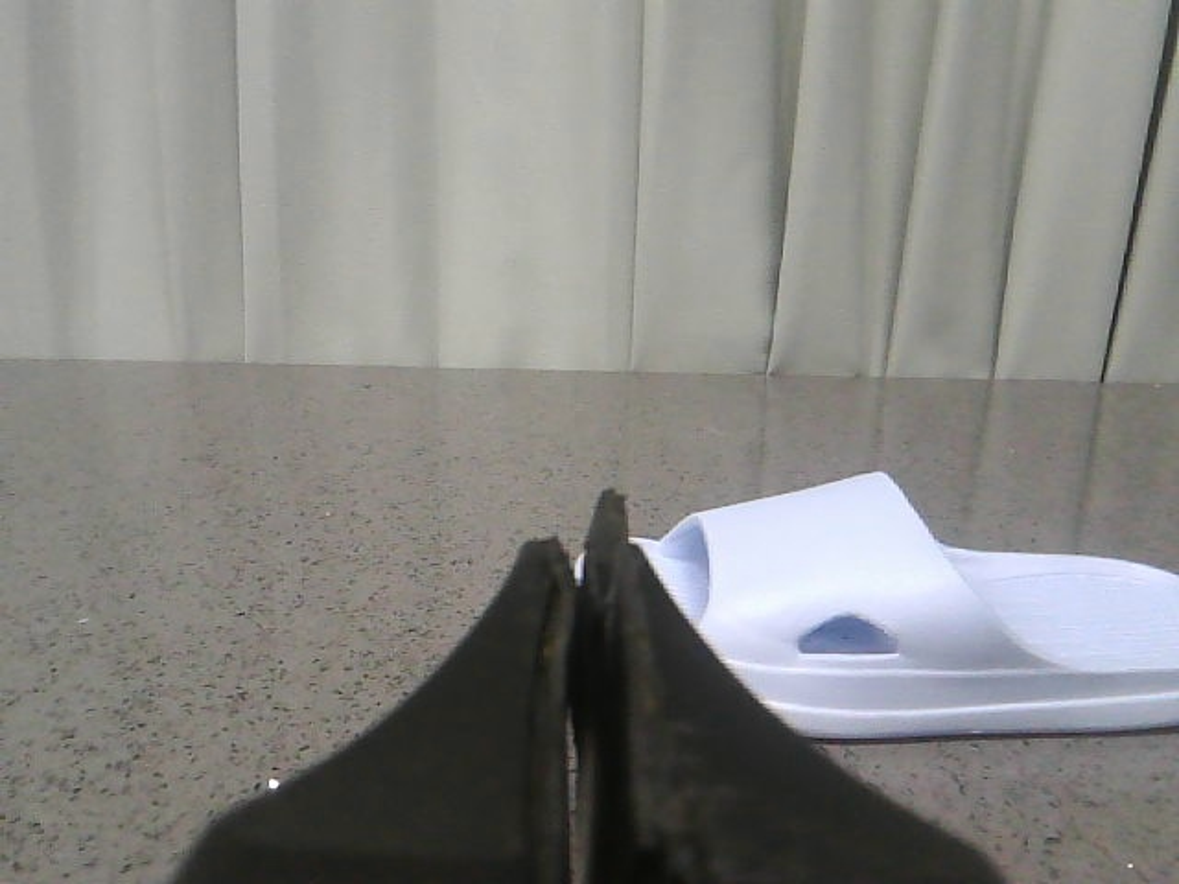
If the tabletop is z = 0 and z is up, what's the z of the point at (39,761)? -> It's 0.0 cm up.
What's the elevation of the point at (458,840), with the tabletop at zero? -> It's 13.6 cm up.
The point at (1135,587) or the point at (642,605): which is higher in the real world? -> The point at (642,605) is higher.
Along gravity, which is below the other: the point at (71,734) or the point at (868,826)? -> The point at (71,734) is lower.
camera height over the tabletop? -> It's 17.7 cm up.
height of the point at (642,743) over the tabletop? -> Its height is 13.1 cm.
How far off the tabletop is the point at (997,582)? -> Its height is 2.1 cm.
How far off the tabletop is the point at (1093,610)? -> It's 2.2 cm up.
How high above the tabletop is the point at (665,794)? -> It's 13.3 cm up.
